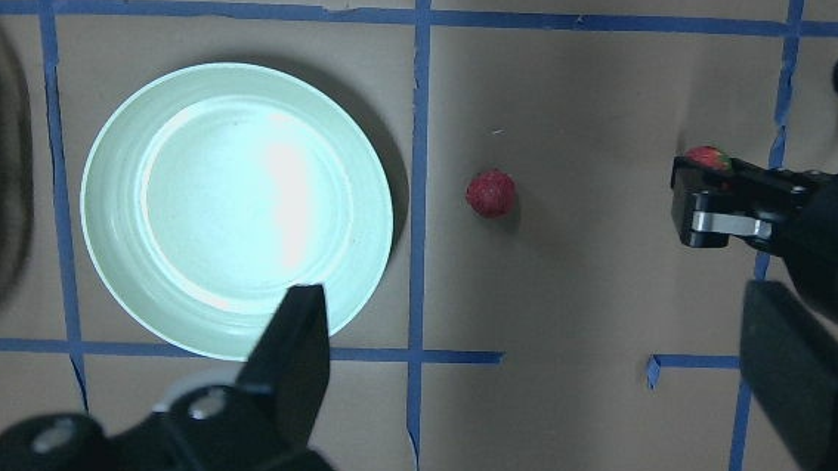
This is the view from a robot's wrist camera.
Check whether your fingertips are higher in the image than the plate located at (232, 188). No.
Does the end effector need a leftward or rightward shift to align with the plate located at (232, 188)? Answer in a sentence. Relative to the gripper, the plate located at (232, 188) is on the left.
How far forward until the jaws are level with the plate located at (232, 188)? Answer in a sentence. Measured along the approach axis, the fingertips are short of the plate located at (232, 188) by 11.2 inches.
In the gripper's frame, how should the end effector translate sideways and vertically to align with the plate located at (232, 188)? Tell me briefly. The gripper should go 7.2 inches left and 2.2 inches down.
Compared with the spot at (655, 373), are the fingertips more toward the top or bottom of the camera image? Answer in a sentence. The fingertips are closer to the top edge than the spot at (655, 373).
